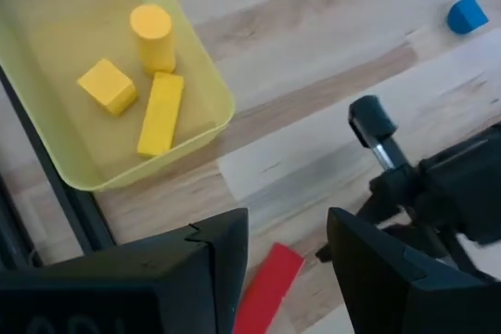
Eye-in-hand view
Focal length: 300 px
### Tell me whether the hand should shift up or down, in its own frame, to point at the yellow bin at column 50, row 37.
You'd move up.

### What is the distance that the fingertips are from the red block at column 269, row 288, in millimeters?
183 millimeters in a straight line.

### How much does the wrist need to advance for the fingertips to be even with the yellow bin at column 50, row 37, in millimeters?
Approximately 192 millimeters.

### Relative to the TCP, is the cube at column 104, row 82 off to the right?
nope

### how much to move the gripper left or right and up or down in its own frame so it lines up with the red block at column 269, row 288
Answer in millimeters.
Go 3 millimeters left and 137 millimeters down.

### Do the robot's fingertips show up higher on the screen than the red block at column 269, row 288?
Yep.

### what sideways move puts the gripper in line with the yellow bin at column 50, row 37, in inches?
I'd say 7.8 inches left.

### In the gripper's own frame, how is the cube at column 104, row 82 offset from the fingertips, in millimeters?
Move 135 millimeters left, 40 millimeters up and 151 millimeters forward.

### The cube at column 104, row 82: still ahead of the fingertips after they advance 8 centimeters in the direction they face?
yep

